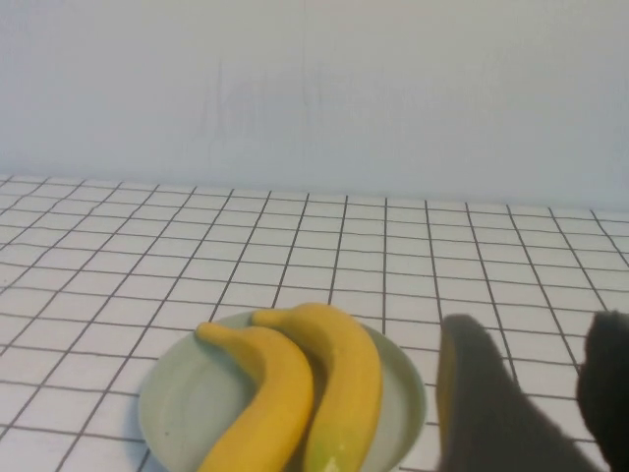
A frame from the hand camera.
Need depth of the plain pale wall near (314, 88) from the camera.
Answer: about 28.6 in
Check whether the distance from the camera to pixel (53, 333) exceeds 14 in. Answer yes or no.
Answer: yes
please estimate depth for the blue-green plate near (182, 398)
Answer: about 16.7 in
